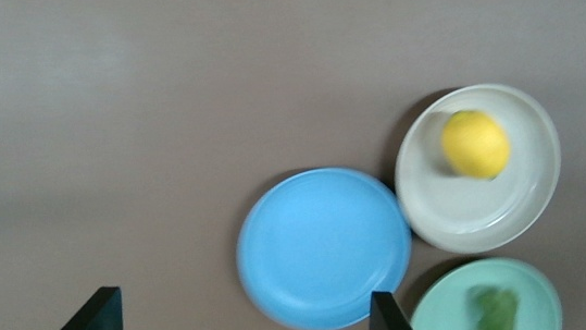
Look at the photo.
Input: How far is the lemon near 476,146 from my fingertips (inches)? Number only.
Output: 13.5
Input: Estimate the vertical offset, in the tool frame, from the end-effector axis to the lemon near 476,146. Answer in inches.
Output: 1.8 up
